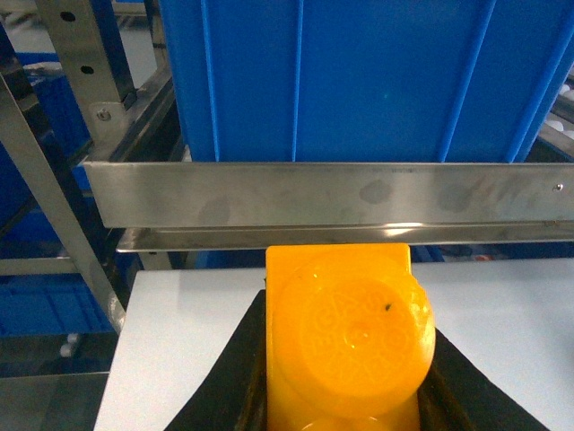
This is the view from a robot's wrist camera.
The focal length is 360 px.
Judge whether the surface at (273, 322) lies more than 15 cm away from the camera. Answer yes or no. no
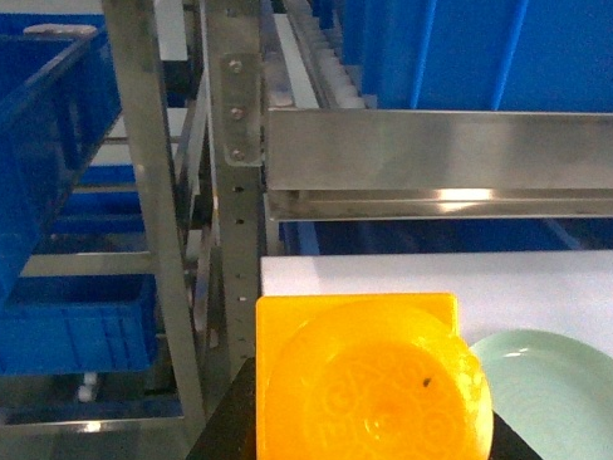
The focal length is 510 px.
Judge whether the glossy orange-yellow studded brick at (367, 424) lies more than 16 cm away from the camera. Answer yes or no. no
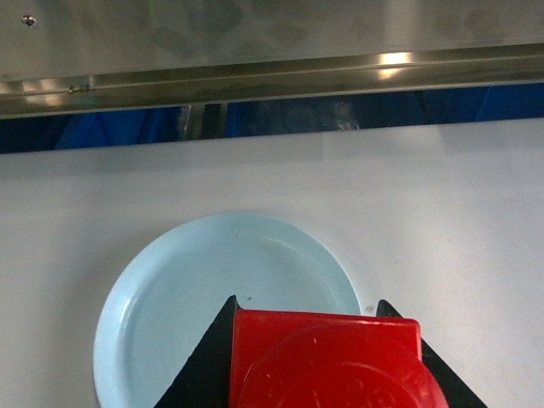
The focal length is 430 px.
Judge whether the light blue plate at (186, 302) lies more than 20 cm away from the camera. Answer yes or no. yes
